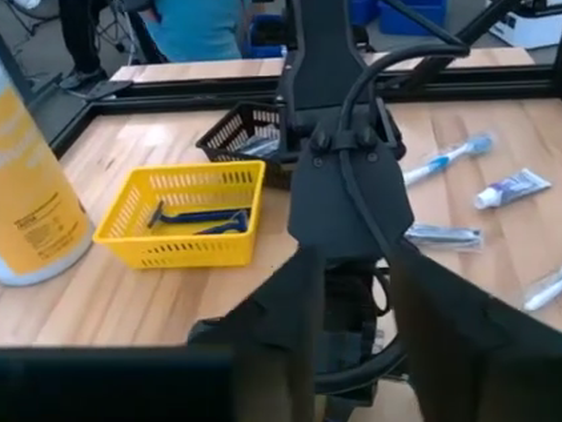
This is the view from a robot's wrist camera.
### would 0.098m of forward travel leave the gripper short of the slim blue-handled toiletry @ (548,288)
Yes.

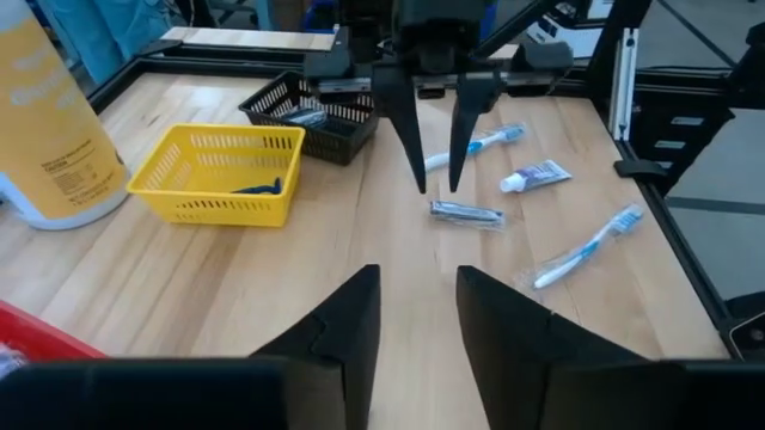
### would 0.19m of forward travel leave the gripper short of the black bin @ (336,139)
Yes.

